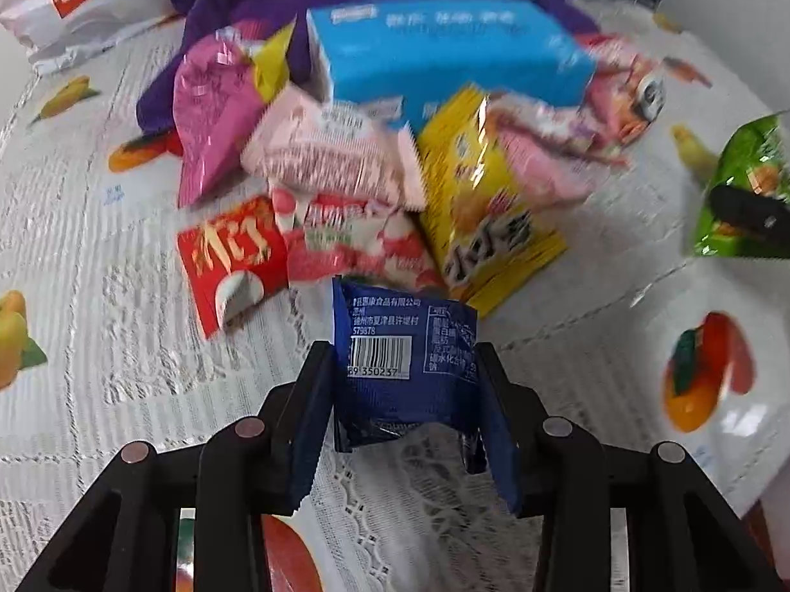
Estimate the distance between the camera and the yellow packet @ <485, 236>.
about 15.1 cm
how far away is the red packet @ <235, 256> from the blue packet @ <406, 363>
about 8.5 cm
Depth reading at the red packet @ <235, 256>?
about 14.7 cm
Give me the width of the blue packet @ <406, 363>, please.
about 3.8 cm
